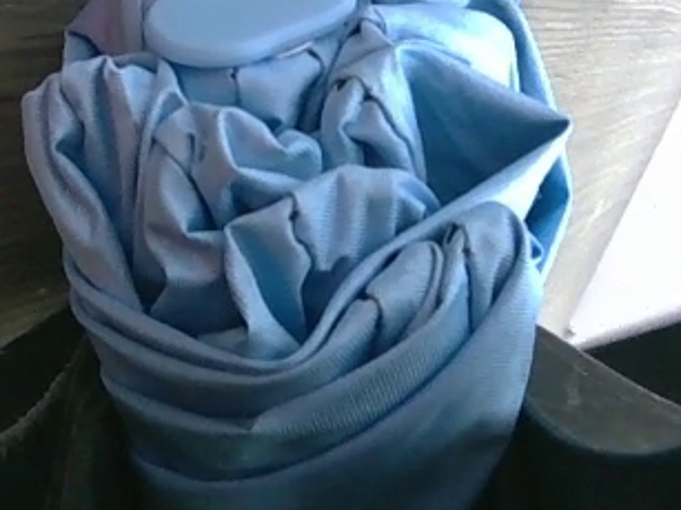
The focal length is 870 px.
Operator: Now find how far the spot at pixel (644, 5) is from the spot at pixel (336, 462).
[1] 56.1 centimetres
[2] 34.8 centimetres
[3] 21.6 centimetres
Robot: [2] 34.8 centimetres
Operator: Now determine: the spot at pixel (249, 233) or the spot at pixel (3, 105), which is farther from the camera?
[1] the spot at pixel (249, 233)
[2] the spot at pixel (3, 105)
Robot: [2] the spot at pixel (3, 105)
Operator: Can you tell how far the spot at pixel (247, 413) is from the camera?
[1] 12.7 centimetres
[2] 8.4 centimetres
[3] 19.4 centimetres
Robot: [2] 8.4 centimetres
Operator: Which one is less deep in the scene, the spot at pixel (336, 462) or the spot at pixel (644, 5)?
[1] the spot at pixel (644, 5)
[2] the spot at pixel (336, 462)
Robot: [2] the spot at pixel (336, 462)
